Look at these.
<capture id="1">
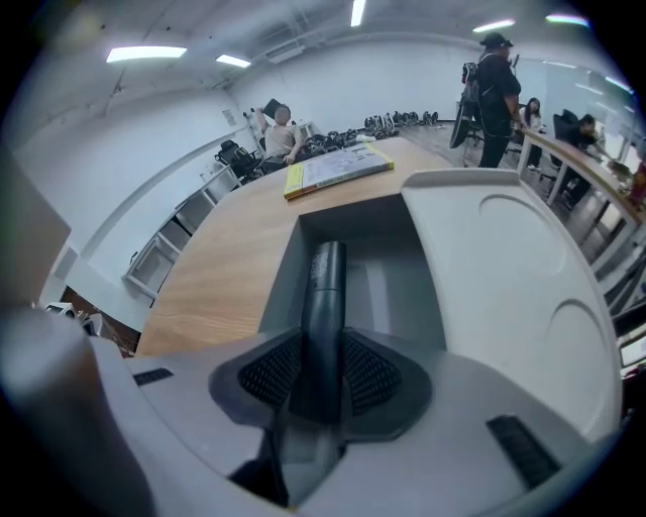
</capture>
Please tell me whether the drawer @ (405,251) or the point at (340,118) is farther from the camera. point at (340,118)
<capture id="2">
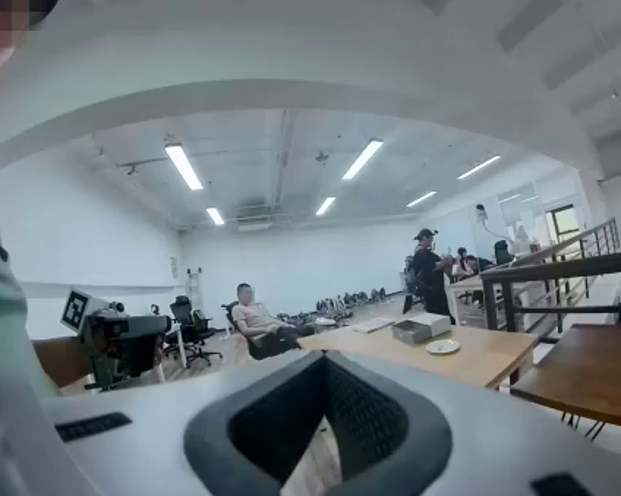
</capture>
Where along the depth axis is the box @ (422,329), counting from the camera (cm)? 104.9
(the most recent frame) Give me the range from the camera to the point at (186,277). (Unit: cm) 581.7
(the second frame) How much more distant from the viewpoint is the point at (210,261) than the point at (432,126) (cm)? 230.1
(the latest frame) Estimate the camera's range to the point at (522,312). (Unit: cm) 92.9
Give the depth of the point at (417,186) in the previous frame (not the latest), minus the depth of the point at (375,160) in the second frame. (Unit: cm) -472.5
